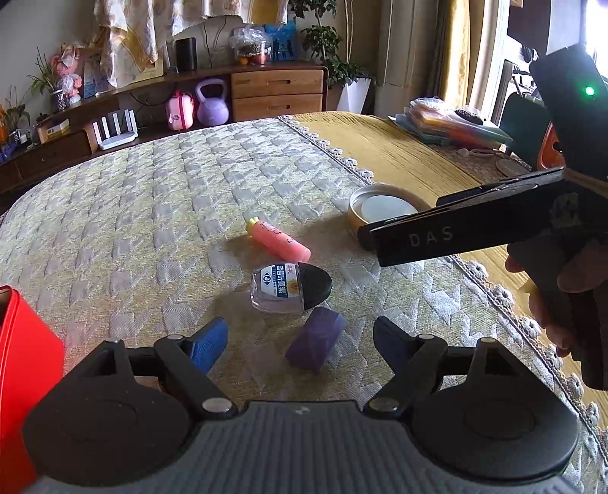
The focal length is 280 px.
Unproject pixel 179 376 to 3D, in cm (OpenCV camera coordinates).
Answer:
(-3.3, 3.4, 6.8)

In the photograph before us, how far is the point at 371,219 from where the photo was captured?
0.22m

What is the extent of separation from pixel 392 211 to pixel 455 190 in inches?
5.72

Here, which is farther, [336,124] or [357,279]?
[336,124]

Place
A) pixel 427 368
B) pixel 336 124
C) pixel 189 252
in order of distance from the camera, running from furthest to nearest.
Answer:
pixel 336 124, pixel 189 252, pixel 427 368

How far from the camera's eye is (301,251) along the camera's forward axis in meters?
0.20

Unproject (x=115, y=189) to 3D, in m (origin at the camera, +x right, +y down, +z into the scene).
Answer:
(-0.233, -0.080, 0.297)

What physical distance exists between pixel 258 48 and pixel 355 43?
583 millimetres

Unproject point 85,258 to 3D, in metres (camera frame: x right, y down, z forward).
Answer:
(-0.200, 0.005, 0.209)

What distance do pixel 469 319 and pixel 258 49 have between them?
1.58 m

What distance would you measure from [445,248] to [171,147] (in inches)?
16.06

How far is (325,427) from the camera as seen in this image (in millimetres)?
53

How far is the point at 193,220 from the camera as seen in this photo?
25.1 centimetres

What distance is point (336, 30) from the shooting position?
1276mm

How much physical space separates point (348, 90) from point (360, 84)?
4.19 inches

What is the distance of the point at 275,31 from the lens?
51.16 inches

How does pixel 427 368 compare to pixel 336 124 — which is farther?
pixel 336 124

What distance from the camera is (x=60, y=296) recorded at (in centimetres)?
17.5

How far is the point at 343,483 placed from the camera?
0.04 metres

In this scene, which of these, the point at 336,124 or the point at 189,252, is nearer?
the point at 189,252

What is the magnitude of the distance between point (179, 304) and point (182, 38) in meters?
1.72

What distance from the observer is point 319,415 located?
0.184ft

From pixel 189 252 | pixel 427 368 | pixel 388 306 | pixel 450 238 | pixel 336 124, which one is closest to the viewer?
pixel 427 368
